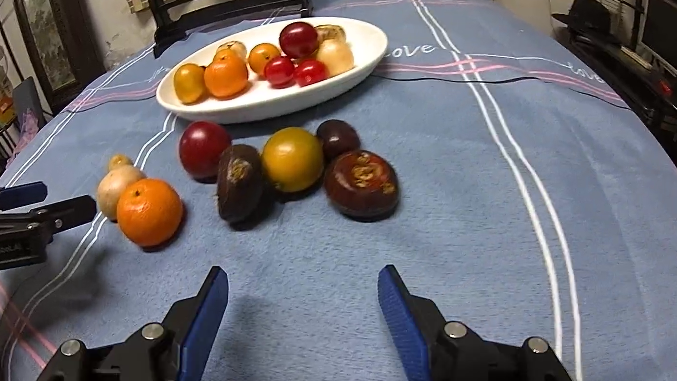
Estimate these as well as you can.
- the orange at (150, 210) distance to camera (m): 0.16
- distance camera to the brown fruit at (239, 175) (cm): 15
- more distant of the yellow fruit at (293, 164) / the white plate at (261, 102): white plate
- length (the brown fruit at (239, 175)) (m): 0.04
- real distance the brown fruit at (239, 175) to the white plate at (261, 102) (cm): 8
